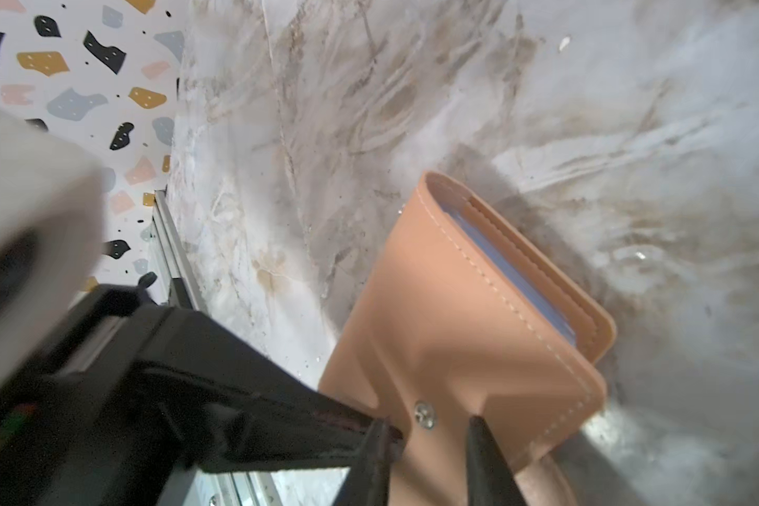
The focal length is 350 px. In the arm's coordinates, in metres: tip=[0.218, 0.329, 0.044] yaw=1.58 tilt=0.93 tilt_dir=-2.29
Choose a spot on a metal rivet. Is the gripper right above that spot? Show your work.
Metal rivet: pixel (423, 409)
Spot straight below the gripper: (457, 425)
Error right in the picture ≈ -0.014 m
Error up in the picture ≈ 0.001 m
Picture right, in the arm's axes = (cos(yaw), sin(yaw)) = (cos(1.58), sin(1.58)) = (-0.009, 1.000)
Picture up, in the arm's axes = (-sin(yaw), cos(yaw)) = (-1.000, -0.009)
Move = error right × picture right + error up × picture up = -0.014 × (-0.009, 1.000) + 0.001 × (-1.000, -0.009) = (-0.001, -0.014) m
Target = tip + move = (0.218, 0.329) + (-0.001, -0.014) = (0.217, 0.315) m
Length of the move = √((-0.001)² + (-0.014)²) = 0.014 m
Lined up (within 0.02 m)? 0.014 < 0.02, so yes
